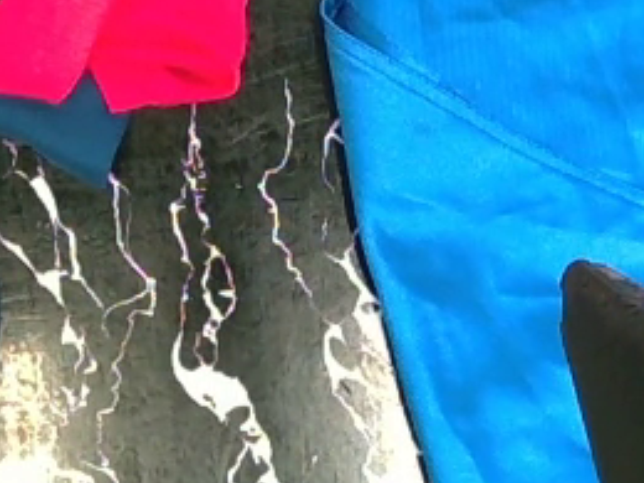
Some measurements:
point (201,377) camera range - 35.2 cm.
measured depth of point (122,201) - 35.2 cm.
the darker blue cloth at (35,125) camera distance - 32.4 cm.
point (221,469) z distance from camera - 35.1 cm.
point (263,390) distance from viewpoint - 35.4 cm.
point (201,26) camera range - 34.0 cm.
